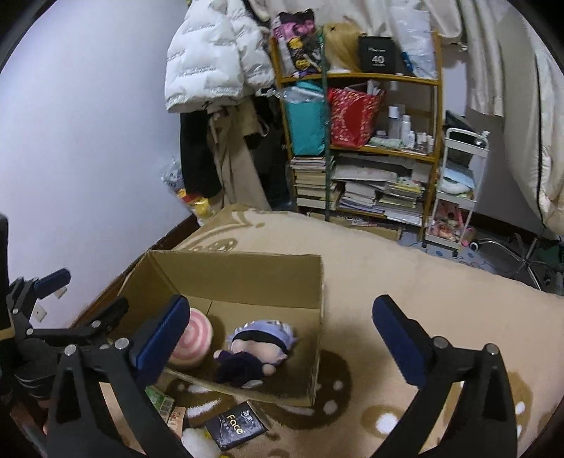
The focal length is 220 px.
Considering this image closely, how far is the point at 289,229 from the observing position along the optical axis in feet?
1.530

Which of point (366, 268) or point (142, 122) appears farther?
point (142, 122)

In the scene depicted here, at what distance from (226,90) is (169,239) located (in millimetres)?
911

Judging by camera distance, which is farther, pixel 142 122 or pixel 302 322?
pixel 142 122

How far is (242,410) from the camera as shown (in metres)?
0.179

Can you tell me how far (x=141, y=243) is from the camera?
104.9 cm

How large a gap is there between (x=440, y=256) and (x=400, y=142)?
555mm

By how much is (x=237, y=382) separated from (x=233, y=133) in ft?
3.265

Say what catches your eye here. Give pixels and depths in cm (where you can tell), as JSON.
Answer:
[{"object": "plush doll", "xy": [261, 338], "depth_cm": 21.1}, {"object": "pink swirl cushion", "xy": [196, 340]}, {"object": "green tissue pack", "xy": [160, 400], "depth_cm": 17.9}, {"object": "open cardboard box", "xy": [247, 278], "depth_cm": 26.6}]

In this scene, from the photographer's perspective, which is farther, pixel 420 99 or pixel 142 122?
pixel 142 122

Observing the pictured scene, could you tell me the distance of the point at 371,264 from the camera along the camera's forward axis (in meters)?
0.349

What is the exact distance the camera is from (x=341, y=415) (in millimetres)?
174

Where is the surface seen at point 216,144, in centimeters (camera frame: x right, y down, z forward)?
(-30.0, -41.5, 91.9)

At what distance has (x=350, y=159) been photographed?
36.83 inches

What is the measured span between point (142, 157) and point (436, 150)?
1370mm

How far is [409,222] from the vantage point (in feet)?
2.934

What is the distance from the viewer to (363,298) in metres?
0.298

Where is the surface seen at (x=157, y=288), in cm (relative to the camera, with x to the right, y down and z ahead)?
(-18.7, 8.2, 28.4)
